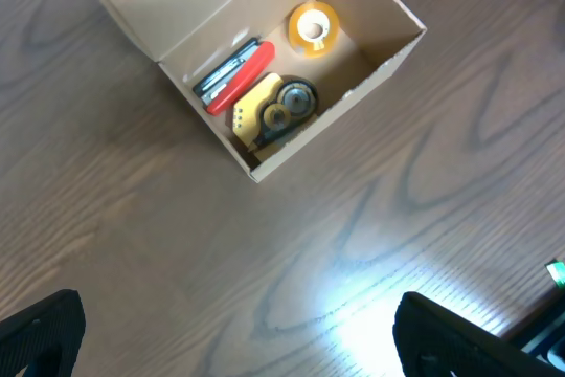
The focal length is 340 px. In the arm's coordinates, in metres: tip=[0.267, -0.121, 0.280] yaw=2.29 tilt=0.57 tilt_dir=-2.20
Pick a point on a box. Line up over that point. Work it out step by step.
Box: pixel (187, 31)
Spot straight below the gripper: (271, 245)
Offset right in the picture ~ -0.070 m
Offset up in the picture ~ 0.196 m
Picture right, in the arm's axes = (cos(yaw), sin(yaw)) = (cos(2.29), sin(2.29)) = (-0.659, 0.752)
Picture up, in the arm's axes = (-sin(yaw), cos(yaw)) = (-0.752, -0.659)
Move = offset right * picture right + offset up * picture up = -0.070 * (-0.659, 0.752) + 0.196 * (-0.752, -0.659) = (-0.101, -0.182) m
New position = tip + move = (0.267, -0.121) + (-0.101, -0.182) = (0.166, -0.303) m
Length of the move = sqrt((-0.101)**2 + (-0.182)**2) = 0.208 m
Lined up already (within 0.02 m)? 0.208 >= 0.02, so no
